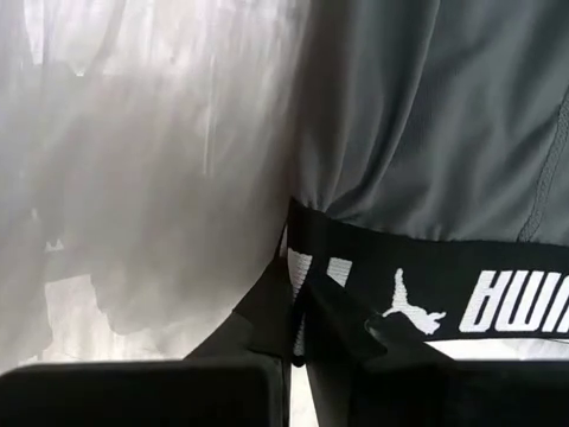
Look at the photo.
**At what distance from the camera does the point at [360, 224] appear, in m?**
0.131 m.

**What distance is the point at [480, 155] from the camera at, in m?**
0.141 m.

**How far away does the point at [165, 25] sit from the point where this was shot, in m?**
0.099 m.

**Estimate how far from the lens the point at [11, 273] is. Give it in m.**
0.096 m.

**From the camera, how far is the point at [552, 202], in m?**
0.157 m.

**I need to know if the point at [249, 80] is closer than 0.3 m to the camera. (yes/no)**
Yes.

**Give me the range from the camera to the point at [95, 115]. Give it in m.**
0.097 m.

